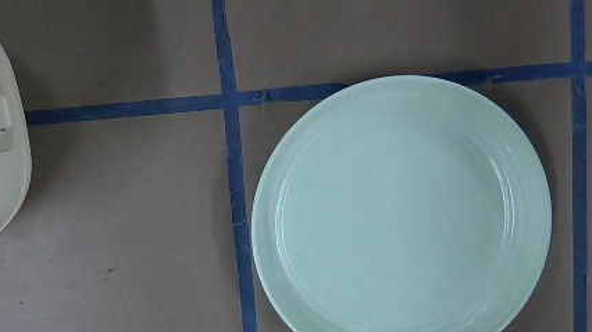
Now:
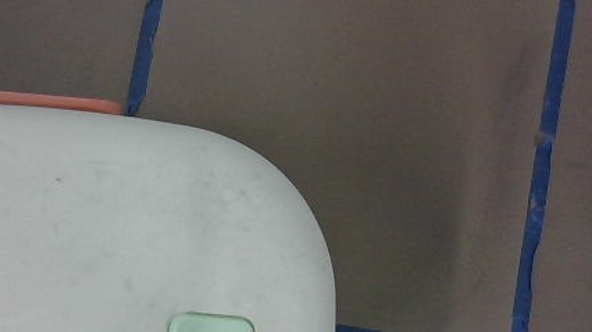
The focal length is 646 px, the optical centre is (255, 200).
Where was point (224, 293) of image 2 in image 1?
out of view
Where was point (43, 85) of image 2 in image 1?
out of view
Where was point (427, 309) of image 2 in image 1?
[145, 74]
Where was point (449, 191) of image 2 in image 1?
out of view
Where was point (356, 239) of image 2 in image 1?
[68, 30]
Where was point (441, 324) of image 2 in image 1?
[160, 83]
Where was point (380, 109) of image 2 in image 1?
out of view
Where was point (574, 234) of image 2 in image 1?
out of view
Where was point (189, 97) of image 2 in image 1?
out of view
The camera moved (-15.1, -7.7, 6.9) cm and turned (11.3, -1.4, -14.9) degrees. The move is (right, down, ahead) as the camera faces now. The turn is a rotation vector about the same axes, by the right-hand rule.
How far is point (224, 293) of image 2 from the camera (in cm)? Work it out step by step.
Match in image 1: out of view, so can't triangulate
Depth by eye ≈ 19.3 cm
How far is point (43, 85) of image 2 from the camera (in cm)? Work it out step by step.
Match in image 1: out of view, so can't triangulate
Depth by eye ≈ 38.7 cm
